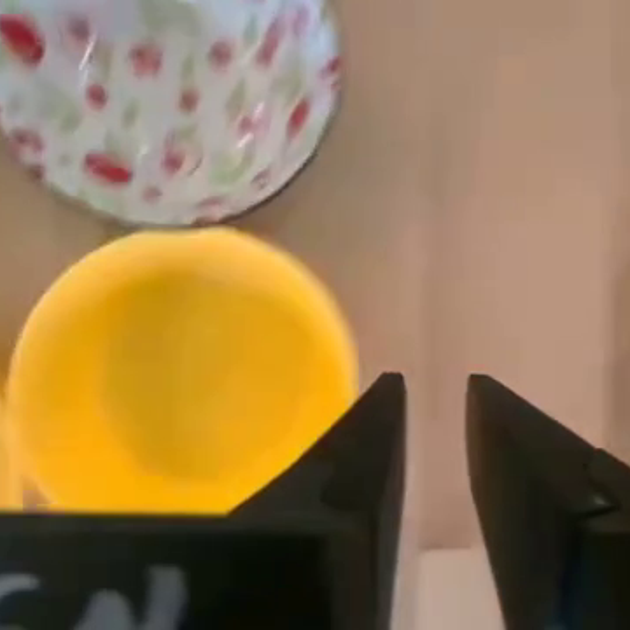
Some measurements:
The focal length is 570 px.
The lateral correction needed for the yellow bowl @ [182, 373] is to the left.
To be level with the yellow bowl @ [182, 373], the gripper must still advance 11.4 cm.
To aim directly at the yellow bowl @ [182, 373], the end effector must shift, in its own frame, down.
